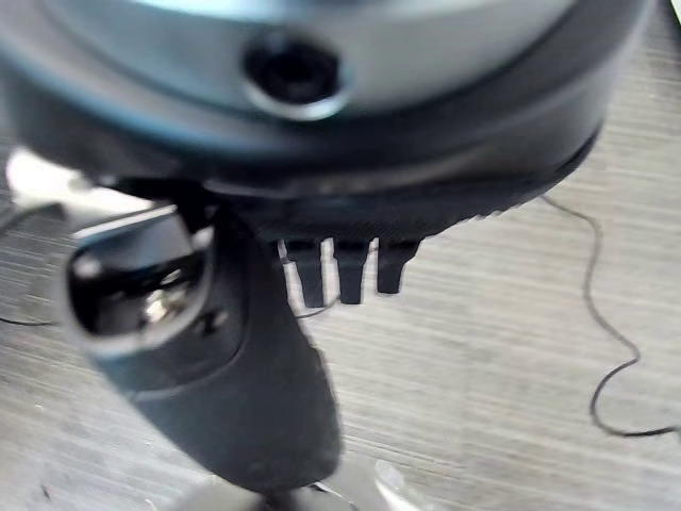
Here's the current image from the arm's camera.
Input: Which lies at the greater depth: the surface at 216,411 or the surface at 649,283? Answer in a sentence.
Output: Given the surface at 216,411 and the surface at 649,283, the farther one from the lens is the surface at 649,283.
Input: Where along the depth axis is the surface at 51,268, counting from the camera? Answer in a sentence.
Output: Relative to the camera, the surface at 51,268 sits at a depth of 34.7 inches.
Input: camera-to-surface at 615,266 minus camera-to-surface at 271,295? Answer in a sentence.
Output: In this image, the surface at 615,266 is behind the surface at 271,295 by roughly 22.0 inches.
